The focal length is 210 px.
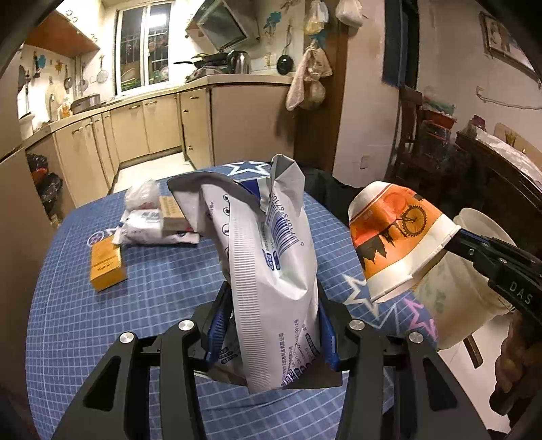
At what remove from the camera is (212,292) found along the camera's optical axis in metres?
0.233

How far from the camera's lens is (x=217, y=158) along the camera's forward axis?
103.7 cm

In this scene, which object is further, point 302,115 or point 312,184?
point 302,115

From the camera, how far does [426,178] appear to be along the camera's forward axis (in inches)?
42.68

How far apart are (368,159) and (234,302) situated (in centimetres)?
141.5

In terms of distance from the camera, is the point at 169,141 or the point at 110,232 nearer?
the point at 110,232

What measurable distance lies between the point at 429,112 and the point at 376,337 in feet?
6.456

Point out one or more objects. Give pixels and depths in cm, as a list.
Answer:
- white packet (271, 271): 8.3 cm
- worktop (152, 305): 21.0 cm

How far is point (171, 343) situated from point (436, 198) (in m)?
1.944

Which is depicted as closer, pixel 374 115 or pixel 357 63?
pixel 357 63

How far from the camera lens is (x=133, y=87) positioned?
1779mm

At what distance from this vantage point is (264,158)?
3.862ft

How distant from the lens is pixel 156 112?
70.55 inches

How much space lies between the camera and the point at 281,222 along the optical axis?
9.0cm

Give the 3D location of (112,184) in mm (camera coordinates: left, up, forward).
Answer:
(1482, 428, 1507)

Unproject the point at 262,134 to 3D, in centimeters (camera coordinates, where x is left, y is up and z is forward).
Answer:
(4.6, 53.1, 107.5)

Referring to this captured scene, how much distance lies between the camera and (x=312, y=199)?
40.4 cm

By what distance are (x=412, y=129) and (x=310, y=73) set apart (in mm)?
1039
